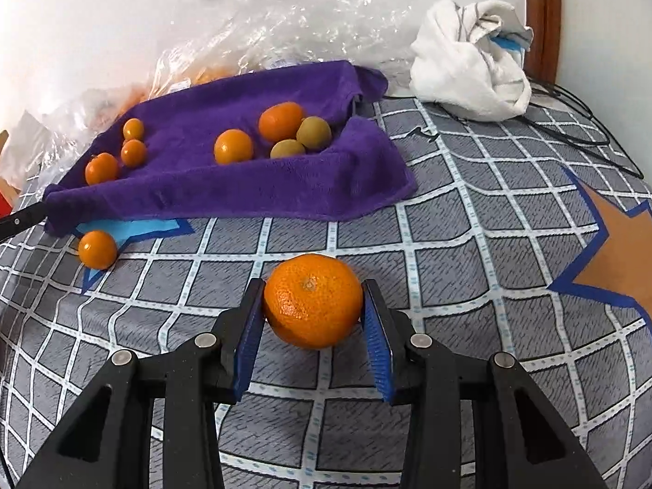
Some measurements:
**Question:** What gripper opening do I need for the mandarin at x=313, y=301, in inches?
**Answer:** Just about 1.5in.

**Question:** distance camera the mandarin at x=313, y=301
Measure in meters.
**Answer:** Estimated at 0.099m.

